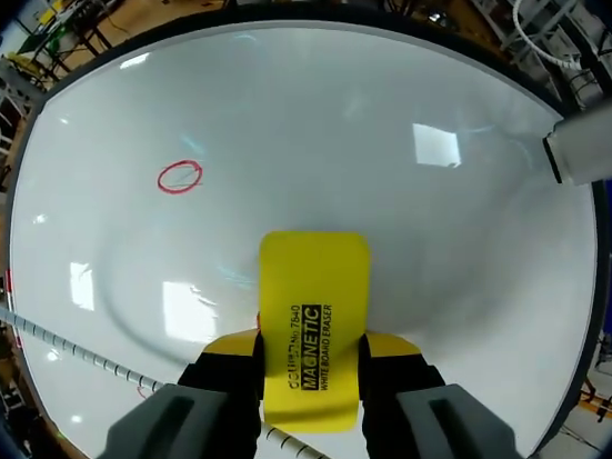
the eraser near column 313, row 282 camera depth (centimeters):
9
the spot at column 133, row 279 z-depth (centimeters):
12
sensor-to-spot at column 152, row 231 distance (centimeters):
13
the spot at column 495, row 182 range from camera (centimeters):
13
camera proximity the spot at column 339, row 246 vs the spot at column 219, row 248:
spot at column 339, row 246
